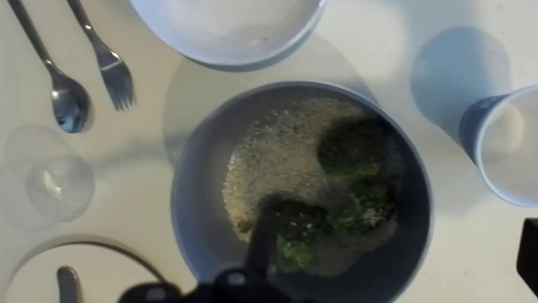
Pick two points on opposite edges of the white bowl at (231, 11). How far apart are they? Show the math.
Physical size: about 15.2 cm
Edge pixels: (139, 13), (320, 13)
Apparent size = 320 - 139 = 181 px
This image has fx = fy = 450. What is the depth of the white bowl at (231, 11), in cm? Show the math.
Depth = focal length * physical size / apparent size = 450 * 15.2 / 181 = 37.8 cm
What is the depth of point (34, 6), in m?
0.43
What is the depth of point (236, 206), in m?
0.44
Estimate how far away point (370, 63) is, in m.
0.42
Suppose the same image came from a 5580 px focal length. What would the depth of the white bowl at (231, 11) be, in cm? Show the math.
Depth = focal length * physical size / apparent size = 5580 * 15.2 / 181 = 468.6 cm
